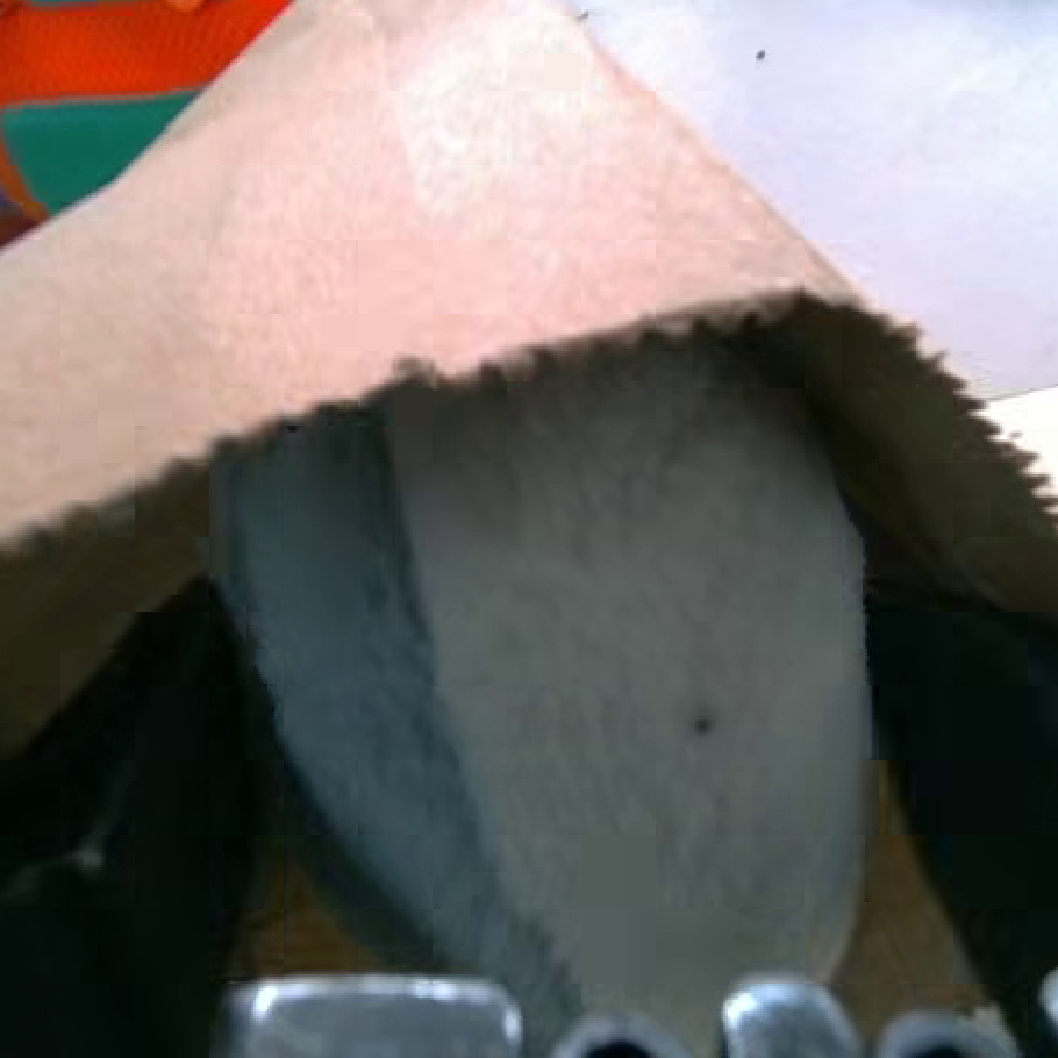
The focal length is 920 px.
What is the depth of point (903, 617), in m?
0.081
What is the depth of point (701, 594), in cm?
7.0
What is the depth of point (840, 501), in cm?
8.0
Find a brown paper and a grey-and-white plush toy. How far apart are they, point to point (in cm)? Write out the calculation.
Brown paper: at (422, 187), depth ≈ 7.3 cm
Grey-and-white plush toy: at (549, 603), depth ≈ 6.8 cm
Gap across the image ≈ 3.4 cm
Depth gap = 7.3 - 6.8 = 0.5 cm
Straight-line distance = √(gap across the image² + depth gap²) = √(3.4² + 0.5²) = 3.4 cm
